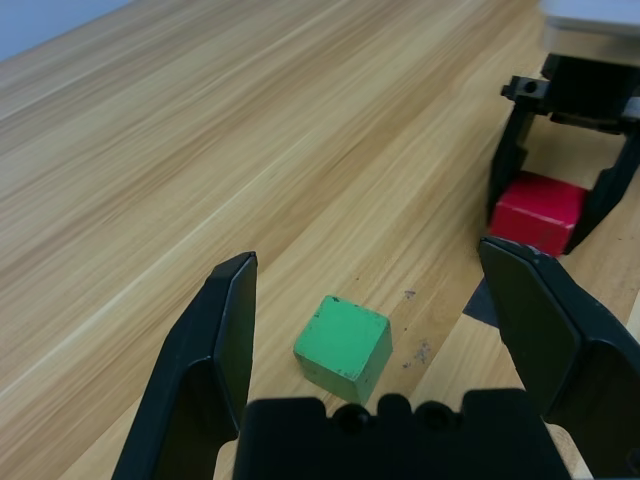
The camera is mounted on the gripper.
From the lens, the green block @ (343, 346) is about 20.3 centimeters away.
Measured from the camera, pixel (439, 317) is 24.9 centimeters away.
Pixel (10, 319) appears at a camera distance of 28.6 centimeters.
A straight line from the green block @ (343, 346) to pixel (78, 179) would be 32.9 centimeters long.
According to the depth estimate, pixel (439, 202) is 31.3 centimeters from the camera.
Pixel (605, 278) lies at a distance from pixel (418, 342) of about 13.2 centimeters.
